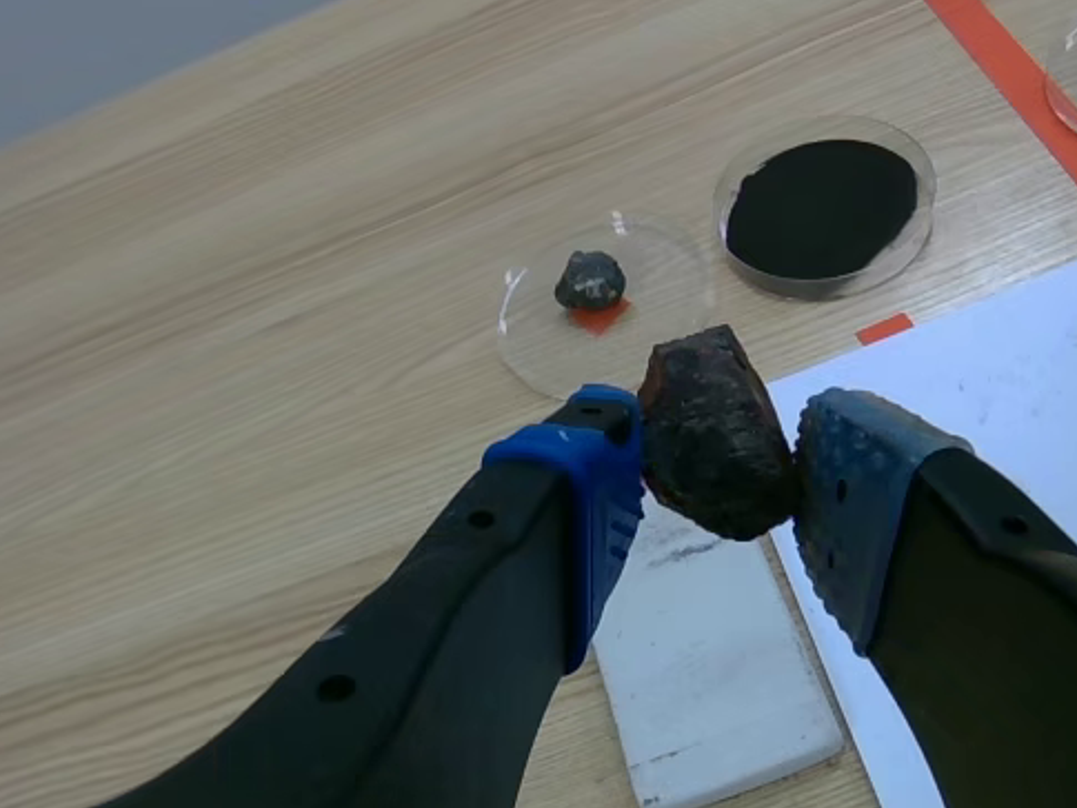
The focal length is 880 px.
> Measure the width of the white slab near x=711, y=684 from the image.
roughly 6.2 cm
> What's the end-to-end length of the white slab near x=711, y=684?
roughly 9.3 cm
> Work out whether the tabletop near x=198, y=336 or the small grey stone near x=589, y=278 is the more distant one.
the tabletop
